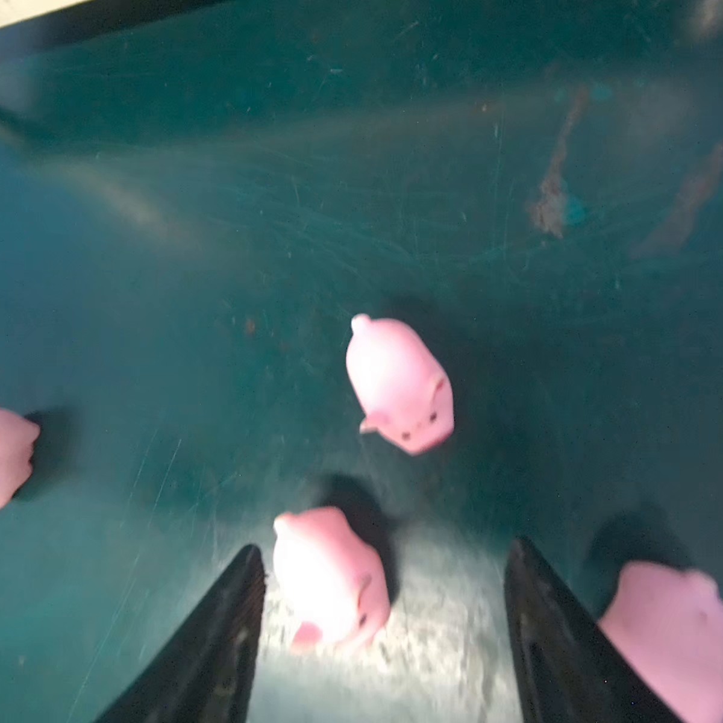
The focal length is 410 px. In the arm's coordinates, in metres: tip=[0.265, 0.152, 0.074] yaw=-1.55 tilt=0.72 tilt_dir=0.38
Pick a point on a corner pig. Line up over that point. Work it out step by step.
Corner pig: pixel (670, 626)
Going straight down, the gripper lands at: (418, 510)
Gap right in the image ≈ 0.073 m
Gap up in the image ≈ -0.021 m
Image right, in the arm's axes = (cos(yaw), sin(yaw)) = (cos(-1.55), sin(-1.55)) = (0.021, -1.000)
Image up, in the arm's axes = (-sin(yaw), cos(yaw)) = (1.000, 0.021)
Move = gap right × image right + gap up × image up = 0.073 × (0.021, -1.000) + (-0.021) × (1.000, 0.021) = (-0.019, -0.073) m
Target = tip + move = (0.265, 0.152) + (-0.019, -0.073) = (0.246, 0.079) m
Distance to move = √((-0.019)² + (-0.073)²) = 0.075 m
Lined up already (within 0.02 m)? 0.075 ≥ 0.02, so no
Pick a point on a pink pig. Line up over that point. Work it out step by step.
Pink pig: pixel (397, 375)
Going straight down, the gripper lands at: (418, 510)
Gap right in the image ≈ -0.001 m
Gap up in the image ≈ 0.046 m
Image right, in the arm's axes = (cos(yaw), sin(yaw)) = (cos(-1.55), sin(-1.55)) = (0.021, -1.000)
Image up, in the arm's axes = (-sin(yaw), cos(yaw)) = (1.000, 0.021)
Move = gap right × image right + gap up × image up = -0.001 × (0.021, -1.000) + 0.046 × (1.000, 0.021) = (0.046, 0.002) m
Target = tip + move = (0.265, 0.152) + (0.046, 0.002) = (0.311, 0.154) m
Distance to move = √(0.046² + 0.002²) = 0.046 m
Lined up already (within 0.02 m)? 0.046 ≥ 0.02, so no
